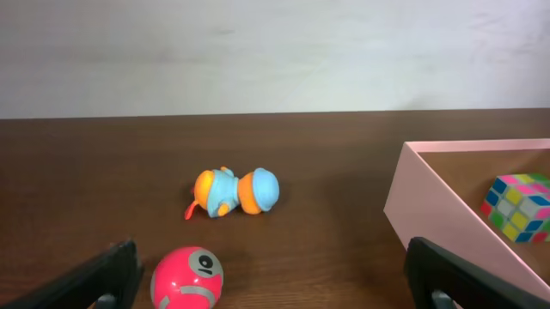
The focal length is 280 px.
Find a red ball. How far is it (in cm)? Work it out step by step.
Position in the image: (187, 275)
Opposite edges: (151, 278), (223, 278)
Apparent size = 223 − 151 = 72 px
Real size ≈ 5.6 cm
Distance from the camera = focal length × real size ÷ apparent size = 280 × 5.6 ÷ 72 = 21.8 cm
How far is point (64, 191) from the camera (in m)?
0.382
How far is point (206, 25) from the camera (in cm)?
52.9
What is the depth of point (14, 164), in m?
0.437
